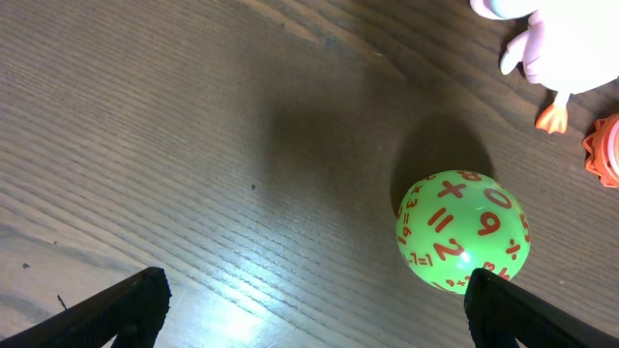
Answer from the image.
<question>How big is the sideways gap from the hand to the ball seen at x=463, y=232, and which way? (Unit: millimetres)</question>
<answer>It's 71 millimeters right.</answer>
<question>How far is the ball seen at x=463, y=232 from me, looking through this camera? (Unit: millimetres)</question>
<answer>That's 144 millimeters.</answer>
